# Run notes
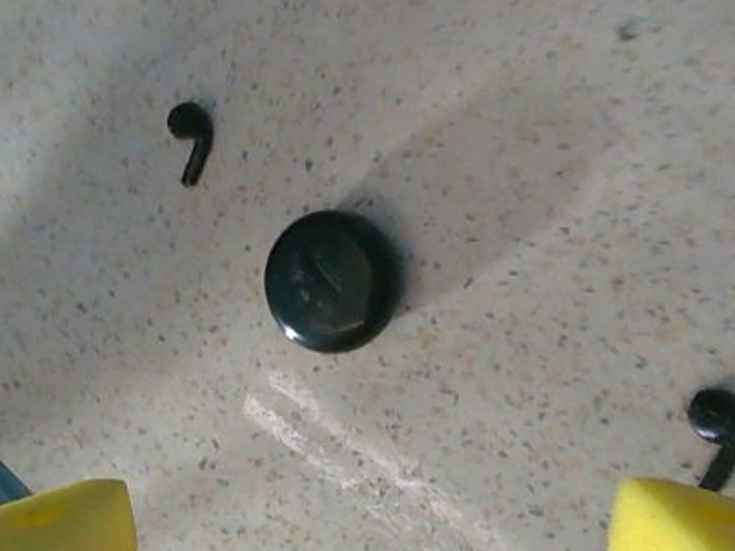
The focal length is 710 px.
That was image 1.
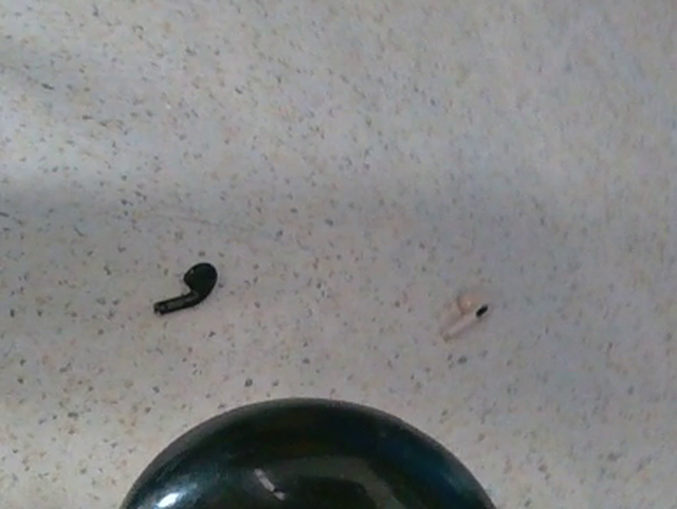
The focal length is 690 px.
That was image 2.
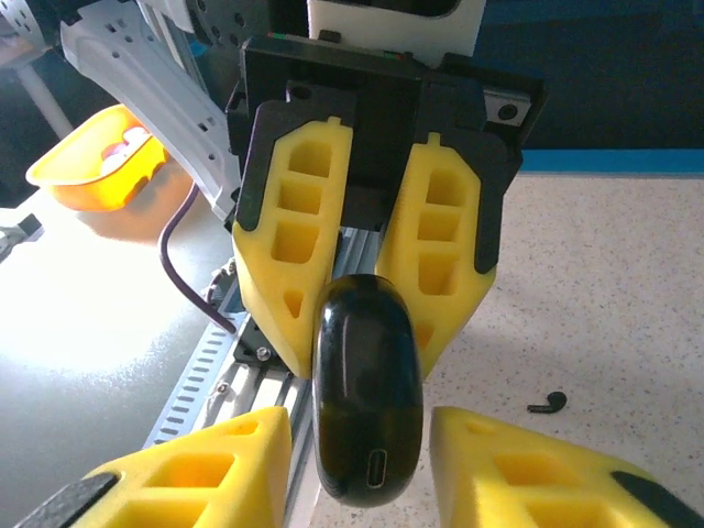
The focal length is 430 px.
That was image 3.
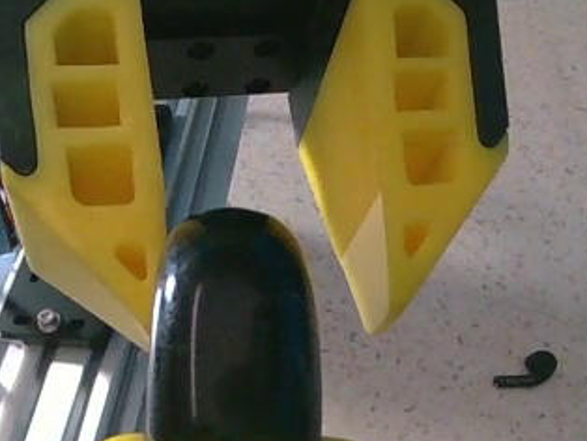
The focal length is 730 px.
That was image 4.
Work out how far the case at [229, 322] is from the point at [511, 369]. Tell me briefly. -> distance from the case at [229, 322] to the point at [511, 369] is roughly 33.8 centimetres
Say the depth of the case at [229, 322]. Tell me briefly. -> The distance from the camera to the case at [229, 322] is 8.1 centimetres.
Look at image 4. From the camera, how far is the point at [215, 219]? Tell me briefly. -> The z-distance from the camera to the point at [215, 219] is 9.0 centimetres.
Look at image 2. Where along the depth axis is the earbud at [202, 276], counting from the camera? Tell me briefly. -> Seen from the camera, the earbud at [202, 276] lies at a depth of 30.8 centimetres.
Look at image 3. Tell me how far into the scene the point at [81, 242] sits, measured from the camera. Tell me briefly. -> The range from the camera to the point at [81, 242] is 62.5 centimetres.
